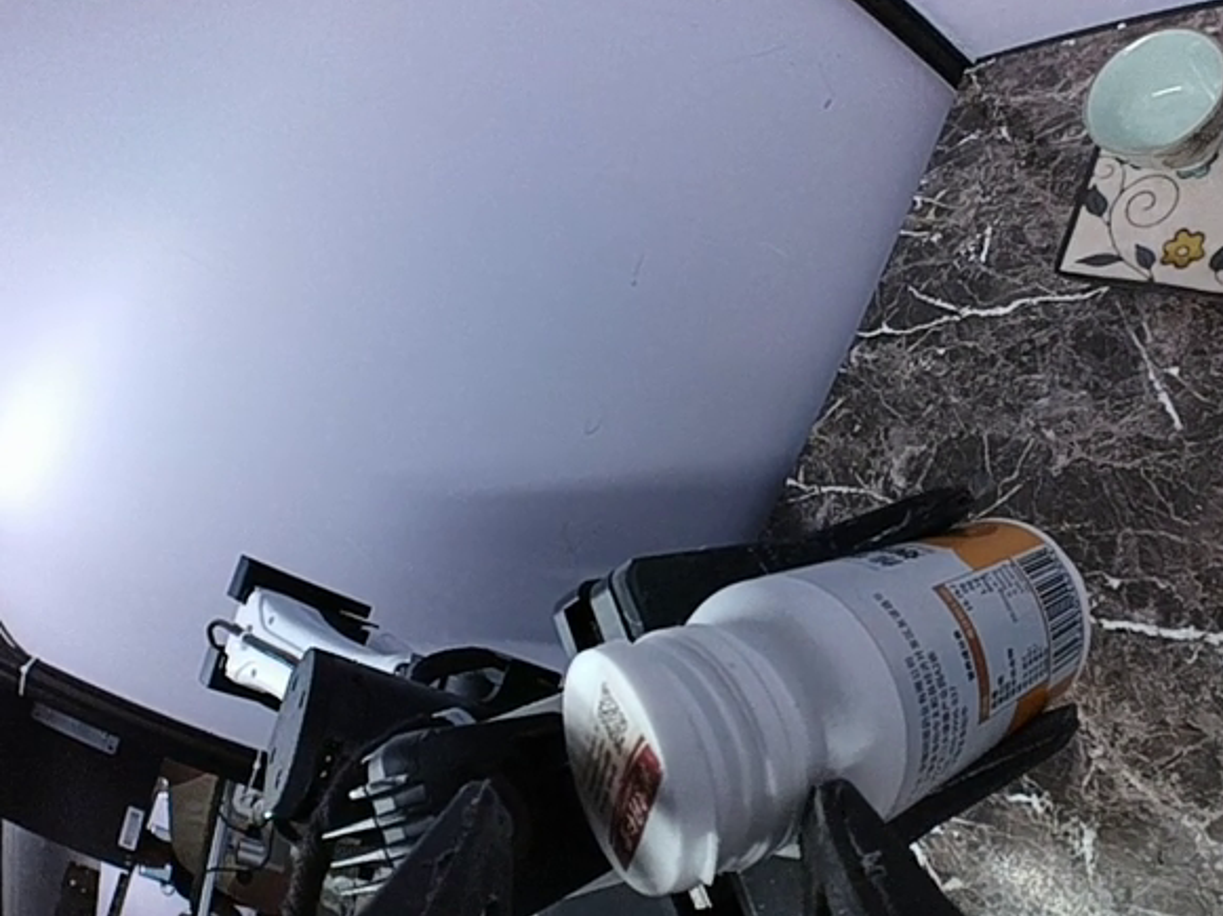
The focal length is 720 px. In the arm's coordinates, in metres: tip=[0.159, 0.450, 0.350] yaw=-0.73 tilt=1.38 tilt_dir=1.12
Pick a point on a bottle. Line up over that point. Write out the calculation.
Bottle: at (876, 670)
Going straight down, the gripper lands at: (657, 815)
Offset right in the picture ~ 0.025 m
Offset up in the picture ~ 0.018 m
Picture right, in the arm's axes = (cos(yaw), sin(yaw)) = (cos(-0.73), sin(-0.73)) = (0.745, -0.667)
Picture up, in the arm's axes = (-sin(yaw), cos(yaw)) = (0.667, 0.745)
Move = offset right * picture right + offset up * picture up = 0.025 * (0.745, -0.667) + 0.018 * (0.667, 0.745) = (0.031, -0.003) m
Goal = tip + move = (0.159, 0.450) + (0.031, -0.003) = (0.190, 0.447) m
Distance to move = sqrt(0.031**2 + (-0.003)**2) = 0.031 m
Lined up to begin with (within 0.02 m)? 0.031 >= 0.02, so no
